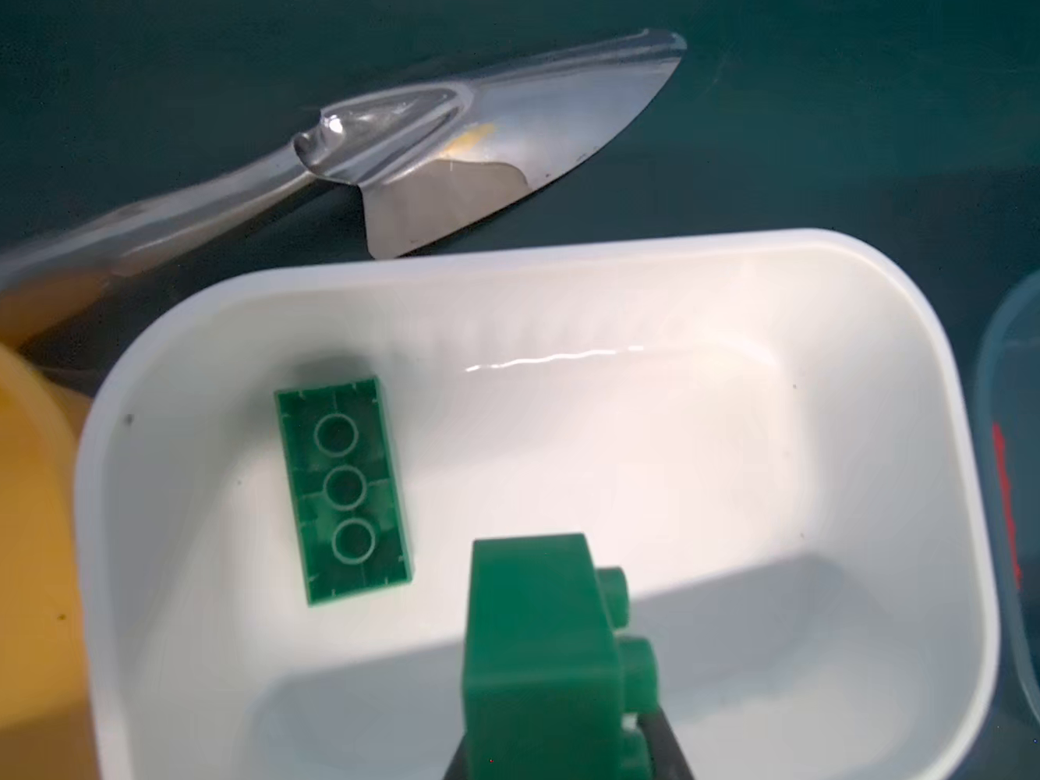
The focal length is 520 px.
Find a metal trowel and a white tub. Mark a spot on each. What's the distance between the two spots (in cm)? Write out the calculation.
Metal trowel: at (468, 150), depth ≈ 20.3 cm
White tub: at (671, 466), depth ≈ 21.4 cm
Difference in the image plane ≈ 14.1 cm
Depth difference = 21.4 - 20.3 = 1.1 cm
Straight-line distance = sqrt(difference in the image plane^2 + depth difference^2) = sqrt(14.1^2 + 1.1^2) = 14.1 cm
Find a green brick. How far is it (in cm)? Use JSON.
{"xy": [542, 669], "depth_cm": 6.6}
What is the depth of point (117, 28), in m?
0.19
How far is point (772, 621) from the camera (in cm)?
21.6
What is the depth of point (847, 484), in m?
0.20
